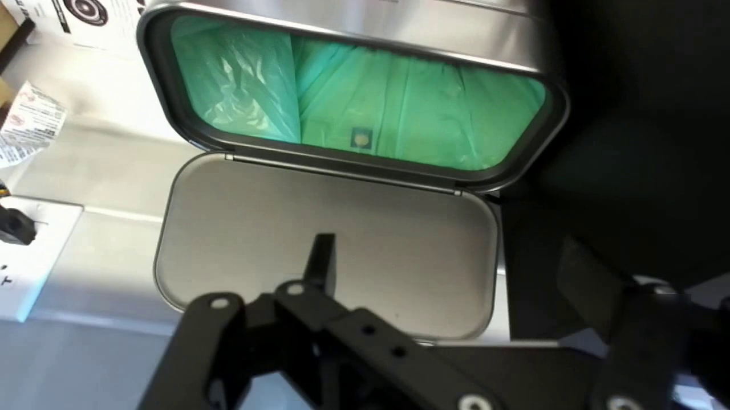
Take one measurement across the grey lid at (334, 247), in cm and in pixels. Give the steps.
Real span: about 23.1 cm
Opposite edges: (160, 227), (496, 266)
Span in the image = sqrt((496 - 160)^2 + (266 - 227)^2) = 338 px
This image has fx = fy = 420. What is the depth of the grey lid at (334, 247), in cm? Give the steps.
Distance = focal length * real span / span in the image = 420 * 23.1 / 338 = 28.7 cm
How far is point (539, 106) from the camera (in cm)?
24.9
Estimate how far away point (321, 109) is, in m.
0.317
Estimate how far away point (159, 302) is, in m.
0.385
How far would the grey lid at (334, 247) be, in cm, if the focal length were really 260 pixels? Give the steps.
Distance = focal length * real span / span in the image = 260 * 23.1 / 338 = 17.8 cm
